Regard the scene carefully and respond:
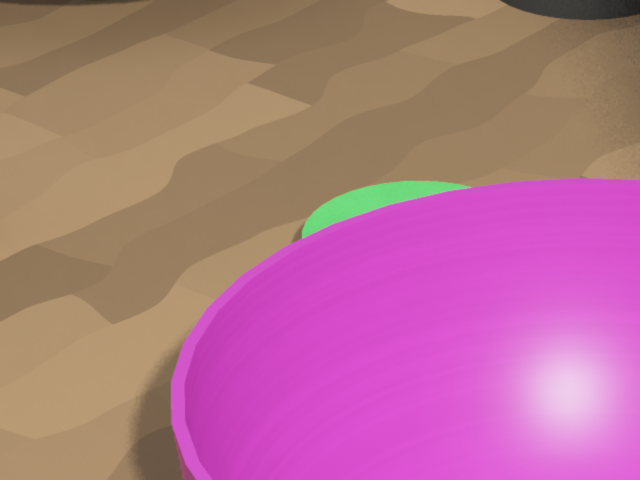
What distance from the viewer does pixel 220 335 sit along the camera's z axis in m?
0.601

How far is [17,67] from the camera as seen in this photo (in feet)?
3.027

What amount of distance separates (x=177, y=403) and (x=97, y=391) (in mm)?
167

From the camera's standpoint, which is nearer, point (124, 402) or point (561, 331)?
point (561, 331)

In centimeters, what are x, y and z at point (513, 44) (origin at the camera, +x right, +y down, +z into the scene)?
(6.9, -7.0, 92.6)

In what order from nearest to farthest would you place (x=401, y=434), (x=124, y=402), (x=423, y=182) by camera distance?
(x=401, y=434) → (x=124, y=402) → (x=423, y=182)

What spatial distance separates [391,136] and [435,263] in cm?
21.8

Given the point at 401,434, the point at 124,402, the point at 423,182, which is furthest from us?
the point at 423,182

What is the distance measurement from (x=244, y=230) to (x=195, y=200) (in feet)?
0.087

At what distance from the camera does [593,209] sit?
2.138 feet

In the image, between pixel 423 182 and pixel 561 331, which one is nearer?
pixel 561 331

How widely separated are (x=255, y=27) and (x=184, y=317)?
8.25 inches

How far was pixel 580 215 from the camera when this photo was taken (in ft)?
2.141

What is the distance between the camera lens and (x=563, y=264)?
657 mm

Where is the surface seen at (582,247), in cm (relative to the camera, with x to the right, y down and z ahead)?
(6.7, 0.2, 65.6)

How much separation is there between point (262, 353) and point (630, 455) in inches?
4.04

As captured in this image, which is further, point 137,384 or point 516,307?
point 137,384

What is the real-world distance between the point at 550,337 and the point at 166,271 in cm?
16.7

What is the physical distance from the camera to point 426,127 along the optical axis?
0.869 meters

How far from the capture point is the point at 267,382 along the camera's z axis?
621mm

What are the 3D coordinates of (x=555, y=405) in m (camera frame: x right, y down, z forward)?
(0.060, 0.042, 0.659)

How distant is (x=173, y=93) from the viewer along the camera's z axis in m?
0.899

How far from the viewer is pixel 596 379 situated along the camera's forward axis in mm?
659
